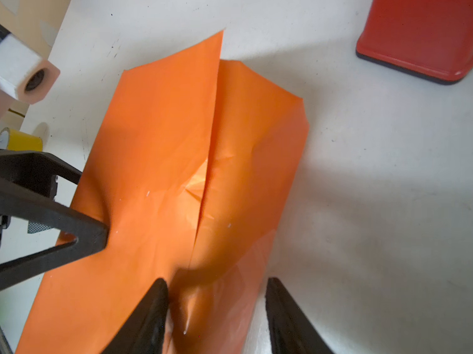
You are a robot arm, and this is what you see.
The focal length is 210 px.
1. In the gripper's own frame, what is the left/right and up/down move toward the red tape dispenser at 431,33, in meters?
right by 0.110; up by 0.098
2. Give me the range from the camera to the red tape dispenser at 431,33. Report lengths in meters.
0.106
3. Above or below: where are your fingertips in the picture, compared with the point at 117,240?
below
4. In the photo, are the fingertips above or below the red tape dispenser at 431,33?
below
